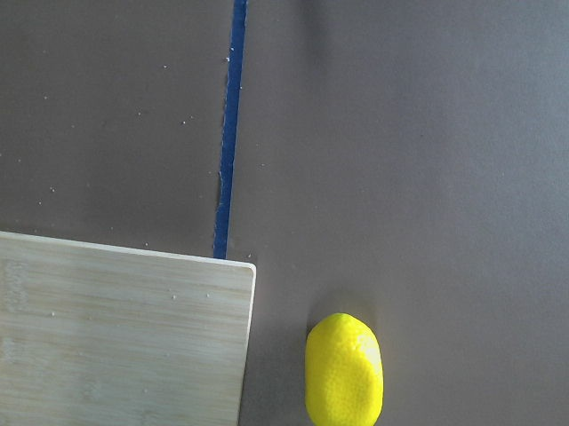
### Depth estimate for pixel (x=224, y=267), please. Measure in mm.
301 millimetres

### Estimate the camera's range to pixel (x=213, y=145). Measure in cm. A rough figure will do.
31 centimetres

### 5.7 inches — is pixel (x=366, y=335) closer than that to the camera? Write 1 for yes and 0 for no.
0

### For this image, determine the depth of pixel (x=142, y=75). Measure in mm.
308 millimetres

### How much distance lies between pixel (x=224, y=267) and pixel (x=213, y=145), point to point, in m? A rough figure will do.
0.09 metres

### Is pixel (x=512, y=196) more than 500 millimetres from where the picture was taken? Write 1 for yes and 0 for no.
0

